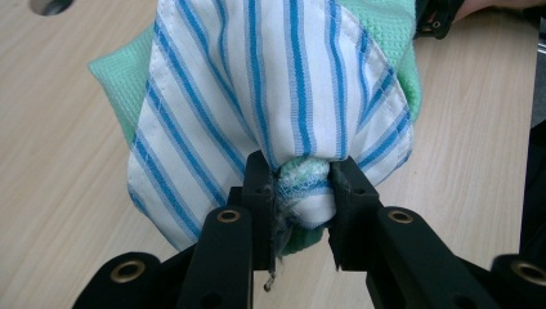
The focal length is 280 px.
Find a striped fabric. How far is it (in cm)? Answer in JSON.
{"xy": [273, 83], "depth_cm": 8.3}
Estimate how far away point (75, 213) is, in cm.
23.0
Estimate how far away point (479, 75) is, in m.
0.283
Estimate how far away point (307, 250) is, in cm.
22.3
